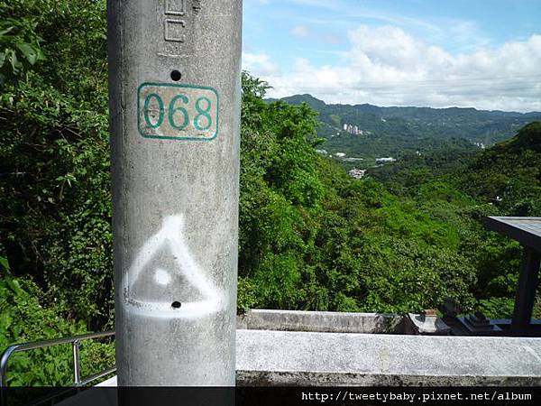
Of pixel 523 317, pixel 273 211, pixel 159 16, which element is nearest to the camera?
pixel 159 16

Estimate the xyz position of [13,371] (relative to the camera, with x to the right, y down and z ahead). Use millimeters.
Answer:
(-2328, 1521, 3512)

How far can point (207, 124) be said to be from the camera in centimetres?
112

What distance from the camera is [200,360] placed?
1198mm

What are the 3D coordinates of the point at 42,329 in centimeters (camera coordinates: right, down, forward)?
(-329, 183, 562)

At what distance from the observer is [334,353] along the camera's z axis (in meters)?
2.33

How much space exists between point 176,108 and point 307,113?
16977 millimetres

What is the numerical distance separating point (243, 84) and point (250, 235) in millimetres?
5290

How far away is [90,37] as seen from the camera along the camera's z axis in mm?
6754

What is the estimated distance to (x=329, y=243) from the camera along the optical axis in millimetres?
13633

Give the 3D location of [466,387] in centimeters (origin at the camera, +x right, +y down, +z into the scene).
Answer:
(112, 106, 222)

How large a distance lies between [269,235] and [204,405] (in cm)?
1013

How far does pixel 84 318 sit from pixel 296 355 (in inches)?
264

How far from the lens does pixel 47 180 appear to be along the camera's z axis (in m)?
6.56

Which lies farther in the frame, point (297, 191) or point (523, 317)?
point (297, 191)

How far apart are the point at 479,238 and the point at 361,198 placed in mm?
9580

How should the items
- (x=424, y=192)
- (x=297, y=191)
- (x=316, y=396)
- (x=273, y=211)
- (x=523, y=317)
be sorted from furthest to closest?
1. (x=424, y=192)
2. (x=297, y=191)
3. (x=273, y=211)
4. (x=523, y=317)
5. (x=316, y=396)

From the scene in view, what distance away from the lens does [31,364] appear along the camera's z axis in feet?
12.6

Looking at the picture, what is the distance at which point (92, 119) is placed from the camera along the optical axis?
572 cm

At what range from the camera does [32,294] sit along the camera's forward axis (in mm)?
7082

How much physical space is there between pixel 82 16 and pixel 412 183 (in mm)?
59674

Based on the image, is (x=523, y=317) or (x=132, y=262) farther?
(x=523, y=317)

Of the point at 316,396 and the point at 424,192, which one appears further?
the point at 424,192
